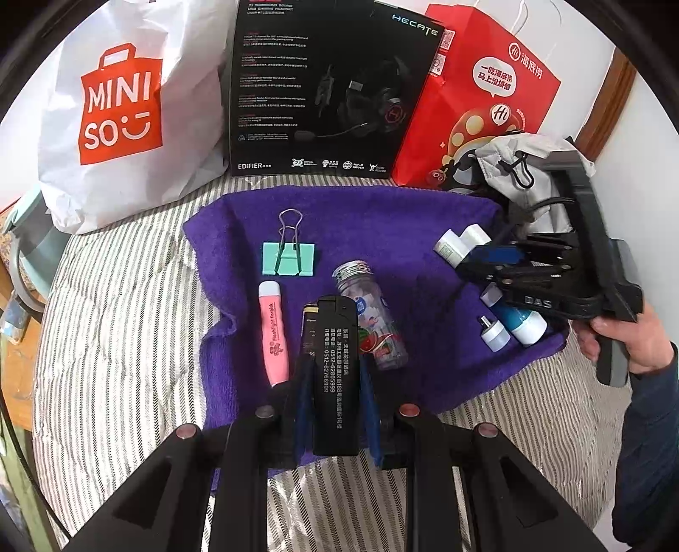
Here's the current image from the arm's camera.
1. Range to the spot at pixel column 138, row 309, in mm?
~173 mm
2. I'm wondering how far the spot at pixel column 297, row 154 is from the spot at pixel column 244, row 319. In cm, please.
~21.2 cm
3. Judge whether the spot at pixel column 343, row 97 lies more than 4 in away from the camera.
yep
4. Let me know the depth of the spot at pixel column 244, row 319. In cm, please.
~16.1 cm
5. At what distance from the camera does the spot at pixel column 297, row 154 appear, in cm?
~27.1 cm
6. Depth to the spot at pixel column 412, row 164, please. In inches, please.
~11.8 in
